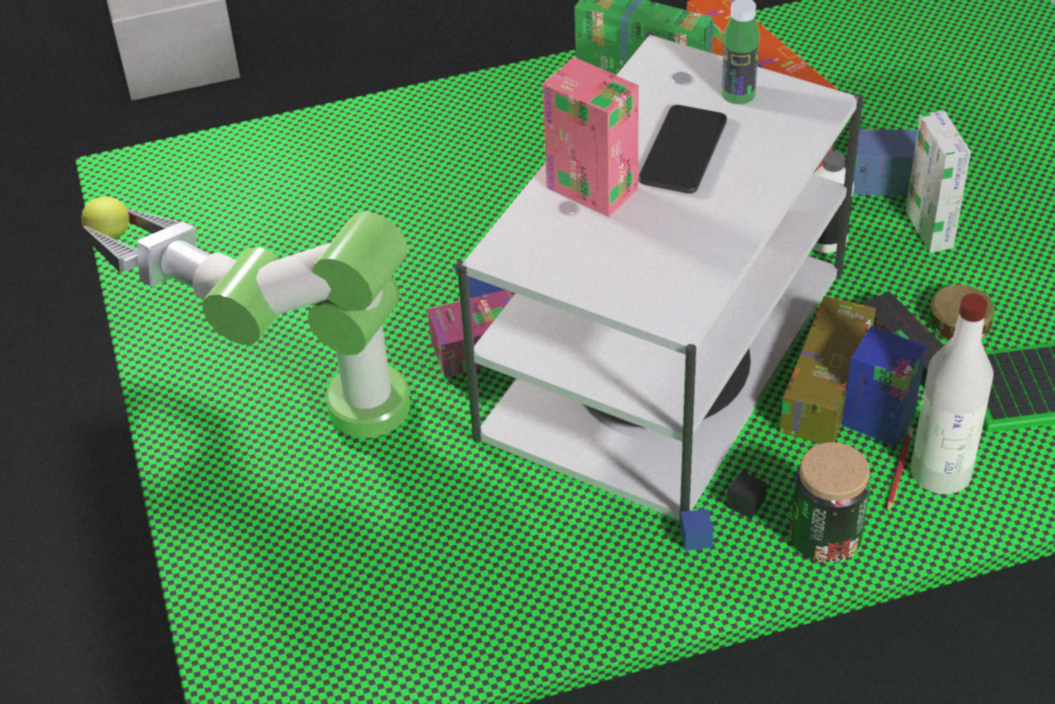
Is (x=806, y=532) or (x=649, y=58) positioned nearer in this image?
(x=806, y=532)

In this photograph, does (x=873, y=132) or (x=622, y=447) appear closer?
(x=622, y=447)

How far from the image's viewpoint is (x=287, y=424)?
7.894 feet

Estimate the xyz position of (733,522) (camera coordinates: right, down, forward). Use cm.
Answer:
(25.7, 21.2, 226.6)

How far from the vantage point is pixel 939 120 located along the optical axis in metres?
2.50

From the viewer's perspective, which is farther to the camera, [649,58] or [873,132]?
[873,132]

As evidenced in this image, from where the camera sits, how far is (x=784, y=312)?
2493 millimetres

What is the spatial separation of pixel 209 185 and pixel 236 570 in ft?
2.40

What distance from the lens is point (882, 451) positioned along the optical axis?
2.34 meters

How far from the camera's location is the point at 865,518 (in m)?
2.26

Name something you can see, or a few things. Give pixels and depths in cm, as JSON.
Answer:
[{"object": "coin", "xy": [681, 77], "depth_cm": 237.1}, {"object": "jar", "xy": [830, 502], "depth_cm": 213.4}]

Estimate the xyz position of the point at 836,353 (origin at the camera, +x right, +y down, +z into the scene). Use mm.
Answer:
(401, 2, 2360)

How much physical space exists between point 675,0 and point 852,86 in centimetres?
131.8

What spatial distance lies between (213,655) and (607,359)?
0.59 m

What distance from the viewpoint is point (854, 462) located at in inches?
84.73

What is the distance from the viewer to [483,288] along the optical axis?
256.0 cm

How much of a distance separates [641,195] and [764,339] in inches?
13.69

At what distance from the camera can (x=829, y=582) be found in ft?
7.21
